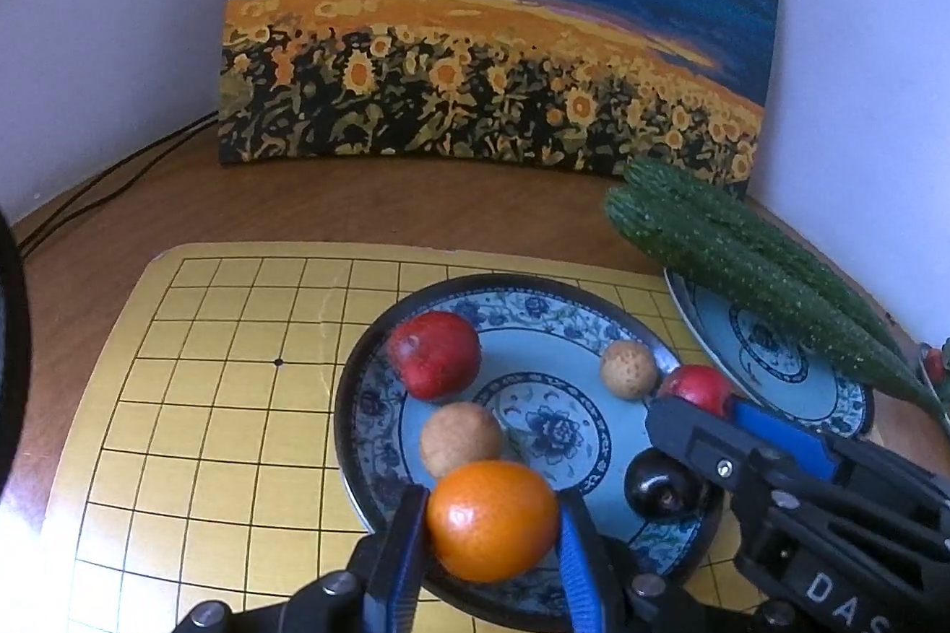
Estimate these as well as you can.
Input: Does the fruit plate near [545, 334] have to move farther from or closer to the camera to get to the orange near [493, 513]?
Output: closer
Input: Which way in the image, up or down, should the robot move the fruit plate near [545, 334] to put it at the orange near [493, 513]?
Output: down
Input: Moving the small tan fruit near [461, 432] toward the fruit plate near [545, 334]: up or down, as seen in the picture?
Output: up
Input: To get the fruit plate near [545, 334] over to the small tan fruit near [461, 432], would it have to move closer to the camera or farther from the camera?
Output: closer
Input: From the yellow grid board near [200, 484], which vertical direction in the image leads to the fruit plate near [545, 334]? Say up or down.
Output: up
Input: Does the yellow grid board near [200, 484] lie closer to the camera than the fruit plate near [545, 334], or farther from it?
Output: closer
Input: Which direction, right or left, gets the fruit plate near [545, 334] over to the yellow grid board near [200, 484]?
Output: left
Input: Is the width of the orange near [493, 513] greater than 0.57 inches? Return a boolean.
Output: True
